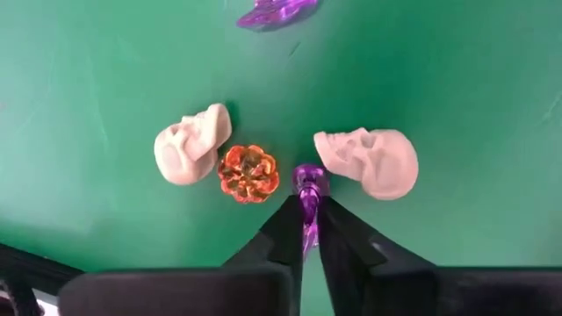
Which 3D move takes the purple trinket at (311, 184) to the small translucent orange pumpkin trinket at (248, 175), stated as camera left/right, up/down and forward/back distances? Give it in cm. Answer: 2.4 to the left, 0.4 up and 0.0 back
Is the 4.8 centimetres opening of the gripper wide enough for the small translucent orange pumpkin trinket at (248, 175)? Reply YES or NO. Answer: YES
